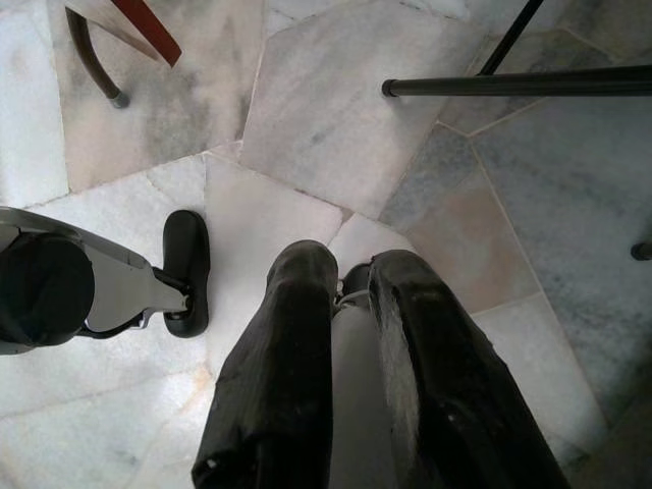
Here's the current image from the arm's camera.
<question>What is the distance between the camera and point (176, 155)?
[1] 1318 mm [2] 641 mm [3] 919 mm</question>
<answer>2</answer>
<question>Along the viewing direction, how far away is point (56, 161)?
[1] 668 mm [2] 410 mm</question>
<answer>1</answer>
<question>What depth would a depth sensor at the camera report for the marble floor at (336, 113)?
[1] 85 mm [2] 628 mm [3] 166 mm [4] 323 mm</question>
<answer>2</answer>
